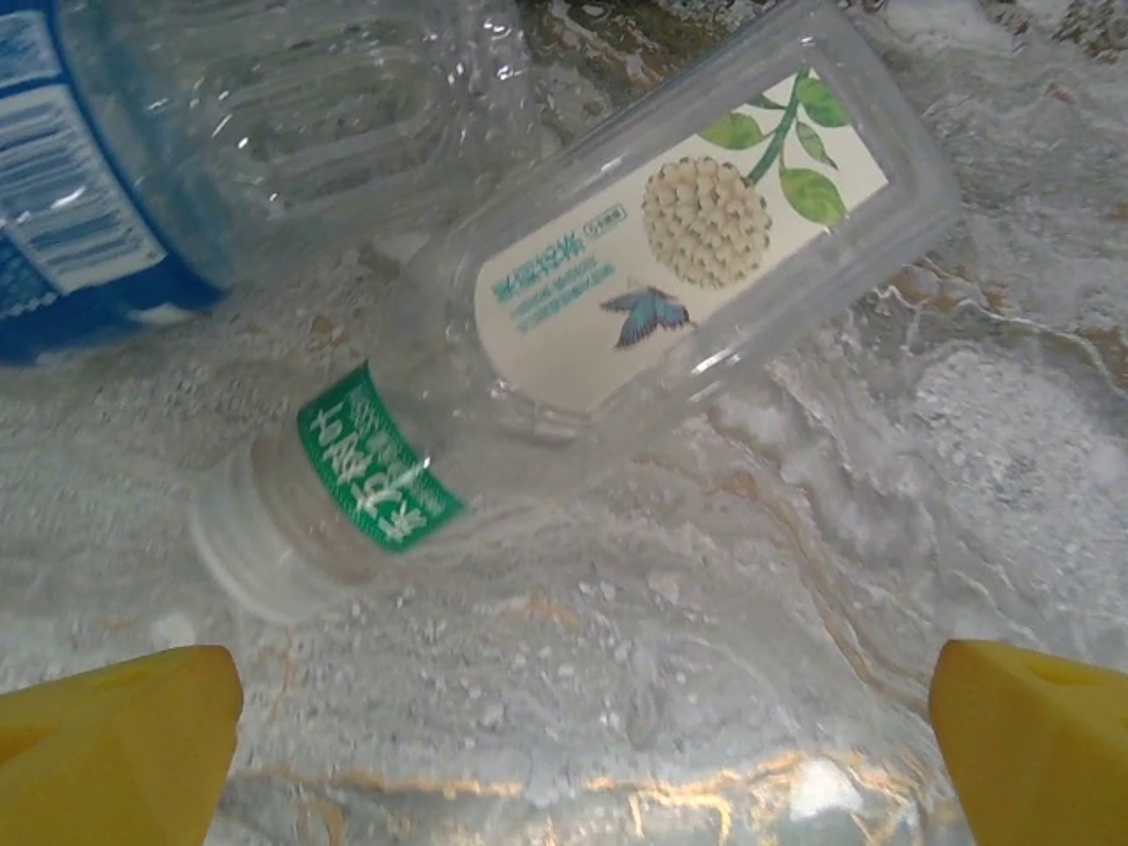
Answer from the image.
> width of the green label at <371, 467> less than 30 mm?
Yep
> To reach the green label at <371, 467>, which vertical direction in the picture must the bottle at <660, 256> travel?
Down
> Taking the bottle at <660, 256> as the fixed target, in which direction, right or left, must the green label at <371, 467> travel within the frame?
Right
